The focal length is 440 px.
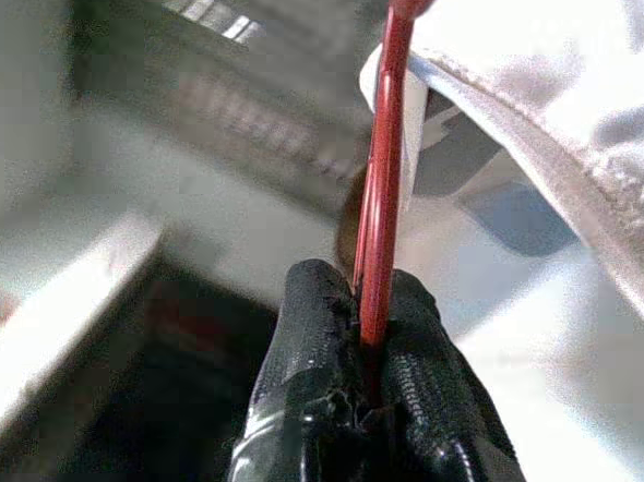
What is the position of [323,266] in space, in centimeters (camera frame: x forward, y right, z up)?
(8.3, 0.0, -0.5)

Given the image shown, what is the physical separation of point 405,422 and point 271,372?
20 mm

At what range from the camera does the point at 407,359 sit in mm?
63

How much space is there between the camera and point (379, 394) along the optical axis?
6.4 cm

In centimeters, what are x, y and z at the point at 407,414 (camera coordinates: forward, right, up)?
(5.9, 1.1, -2.3)

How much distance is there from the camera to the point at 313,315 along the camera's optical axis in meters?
0.067

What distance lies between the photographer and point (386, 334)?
0.067 metres

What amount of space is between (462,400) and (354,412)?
0.015m

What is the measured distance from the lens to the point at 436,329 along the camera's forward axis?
6.9cm

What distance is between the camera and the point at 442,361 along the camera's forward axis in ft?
0.206

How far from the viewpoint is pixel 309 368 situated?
5.9 centimetres

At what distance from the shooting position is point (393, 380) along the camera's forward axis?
0.062 metres
